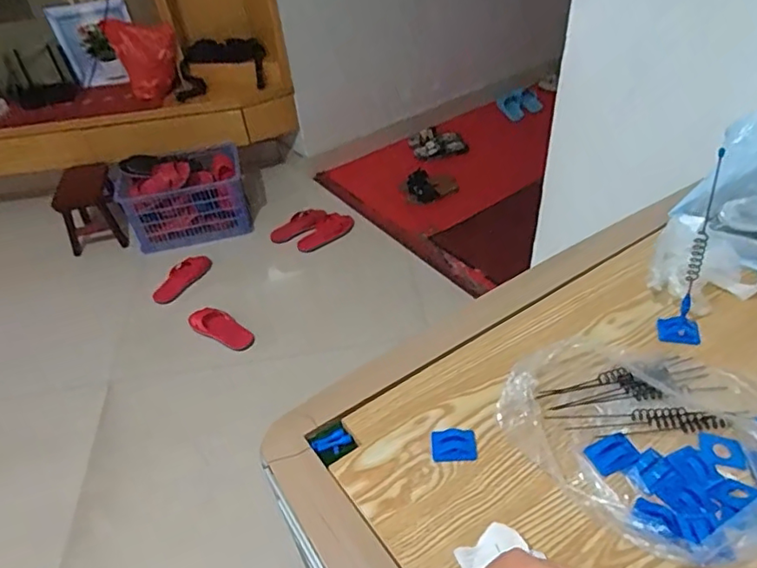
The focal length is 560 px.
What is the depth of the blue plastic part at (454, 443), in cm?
57.1
